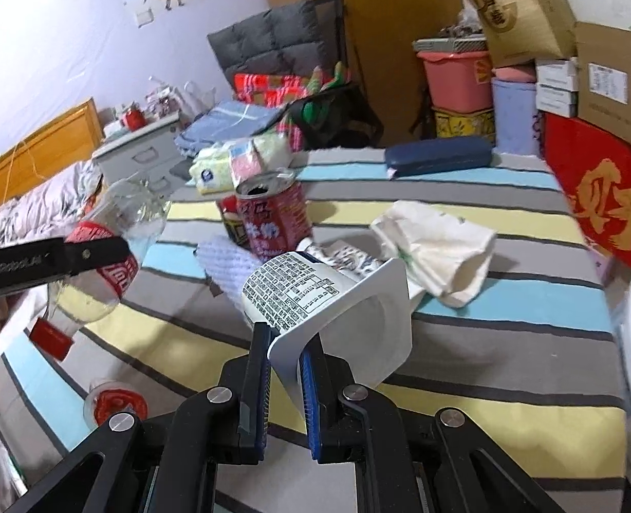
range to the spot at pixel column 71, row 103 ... 1.137 m.
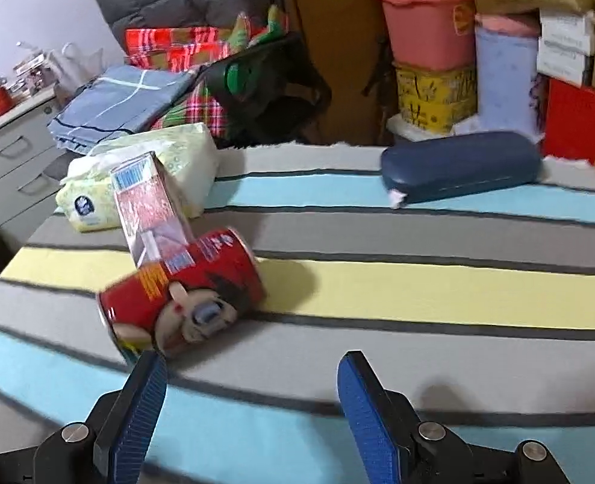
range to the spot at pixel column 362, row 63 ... 0.936 m.
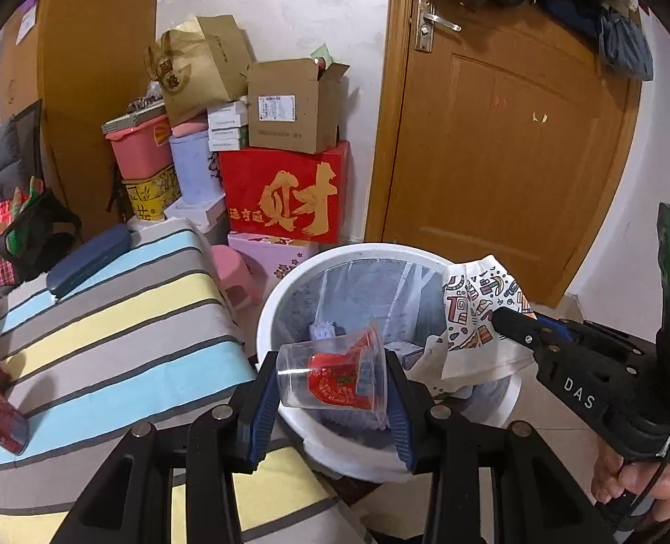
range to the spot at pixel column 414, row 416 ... 0.072 m.
